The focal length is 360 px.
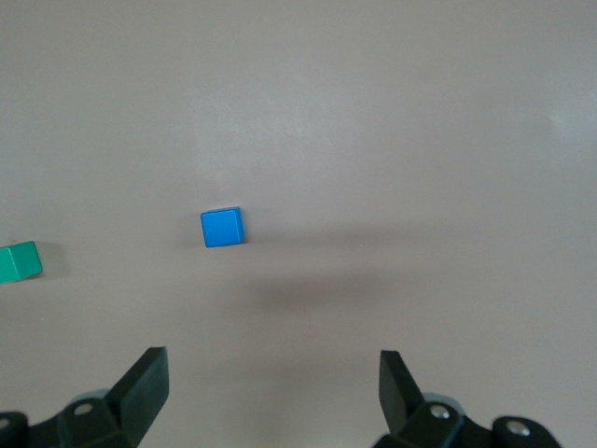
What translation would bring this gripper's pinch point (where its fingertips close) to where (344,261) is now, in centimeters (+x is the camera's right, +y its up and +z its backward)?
(7.9, 0.3, -40.5)

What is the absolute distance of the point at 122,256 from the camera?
55.7 cm

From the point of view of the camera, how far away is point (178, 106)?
52.8 centimetres

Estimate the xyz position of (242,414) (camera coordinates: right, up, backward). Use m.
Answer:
(-0.097, -0.316, -0.600)

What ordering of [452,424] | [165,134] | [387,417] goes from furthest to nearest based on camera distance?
[165,134], [387,417], [452,424]

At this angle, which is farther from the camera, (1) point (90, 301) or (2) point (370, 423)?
(2) point (370, 423)

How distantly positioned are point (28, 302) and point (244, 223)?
365 millimetres

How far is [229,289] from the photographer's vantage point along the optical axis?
1.868ft

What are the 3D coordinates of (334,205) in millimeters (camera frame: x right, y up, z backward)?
(51, 30, -556)

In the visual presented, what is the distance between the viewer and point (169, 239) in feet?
1.823

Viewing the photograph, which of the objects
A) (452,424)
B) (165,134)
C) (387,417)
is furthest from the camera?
(165,134)

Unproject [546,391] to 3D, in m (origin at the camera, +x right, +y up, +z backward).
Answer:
(0.418, -0.283, -0.610)

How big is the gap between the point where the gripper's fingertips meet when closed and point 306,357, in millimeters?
454

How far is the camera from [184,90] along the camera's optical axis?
52.5 centimetres

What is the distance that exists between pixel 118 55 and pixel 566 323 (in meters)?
0.818

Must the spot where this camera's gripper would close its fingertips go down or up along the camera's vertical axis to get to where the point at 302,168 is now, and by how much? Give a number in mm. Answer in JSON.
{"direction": "up", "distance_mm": 146}

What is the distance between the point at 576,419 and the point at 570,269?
269 mm

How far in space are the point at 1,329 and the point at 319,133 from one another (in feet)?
1.925

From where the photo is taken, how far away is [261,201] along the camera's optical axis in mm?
552

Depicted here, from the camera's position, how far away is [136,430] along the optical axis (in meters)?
0.125

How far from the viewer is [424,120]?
54.2cm

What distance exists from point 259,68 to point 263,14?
7.5 cm

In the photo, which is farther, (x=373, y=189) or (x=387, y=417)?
(x=373, y=189)

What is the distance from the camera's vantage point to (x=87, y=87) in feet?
1.707

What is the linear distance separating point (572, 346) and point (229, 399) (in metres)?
0.581

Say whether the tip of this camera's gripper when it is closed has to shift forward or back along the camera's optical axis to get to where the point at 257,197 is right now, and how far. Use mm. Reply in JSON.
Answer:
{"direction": "forward", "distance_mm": 387}

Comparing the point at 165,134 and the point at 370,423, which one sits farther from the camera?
the point at 370,423
